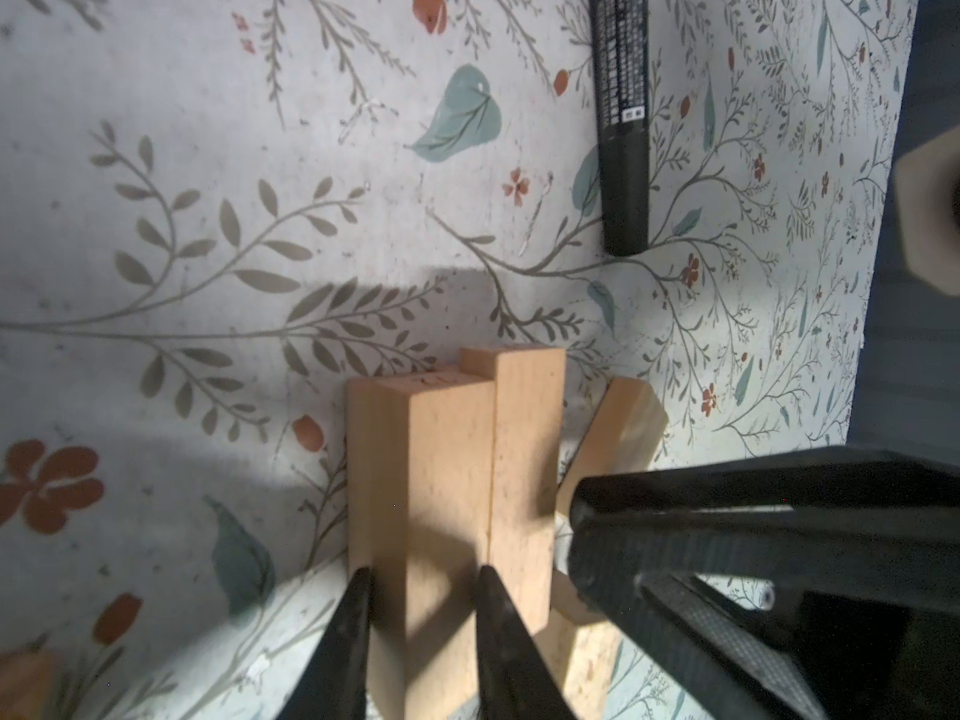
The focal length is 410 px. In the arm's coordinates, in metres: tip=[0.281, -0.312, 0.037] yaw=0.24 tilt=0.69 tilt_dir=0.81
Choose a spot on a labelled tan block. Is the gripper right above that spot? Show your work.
Labelled tan block: at (420, 421)
Where the gripper would land: (420, 594)
Gap right in the image: about -0.004 m
Gap up in the image: about 0.041 m
Image right, in the arm's axes = (cos(yaw), sin(yaw)) = (cos(0.24), sin(0.24)) = (0.971, 0.238)
Image up, in the arm's axes = (-sin(yaw), cos(yaw)) = (-0.238, 0.971)
Move = gap right * image right + gap up * image up = -0.004 * (0.971, 0.238) + 0.041 * (-0.238, 0.971) = (-0.014, 0.039) m
Goal = tip + move = (0.281, -0.312) + (-0.014, 0.039) = (0.267, -0.273) m
Distance to move = sqrt((-0.014)^2 + 0.039^2) = 0.041 m
Lined up (within 0.02 m)? 0.041 >= 0.02, so no
